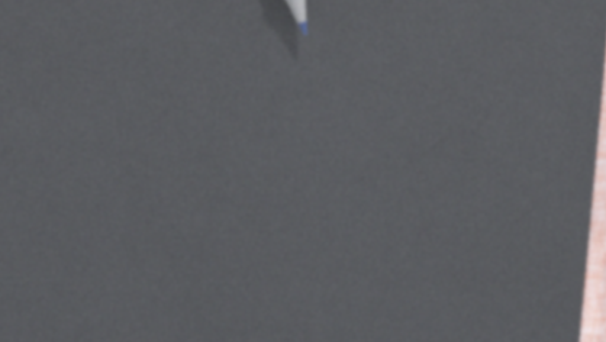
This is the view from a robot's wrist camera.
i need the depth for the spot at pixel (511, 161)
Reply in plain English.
It's about 0.421 m away.

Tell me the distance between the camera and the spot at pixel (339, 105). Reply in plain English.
0.405 m from the camera.

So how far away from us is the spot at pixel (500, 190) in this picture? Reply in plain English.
Close to 0.427 m.

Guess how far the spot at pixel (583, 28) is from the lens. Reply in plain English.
Somewhere near 0.396 m.

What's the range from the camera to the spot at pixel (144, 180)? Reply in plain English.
It's 0.416 m away.

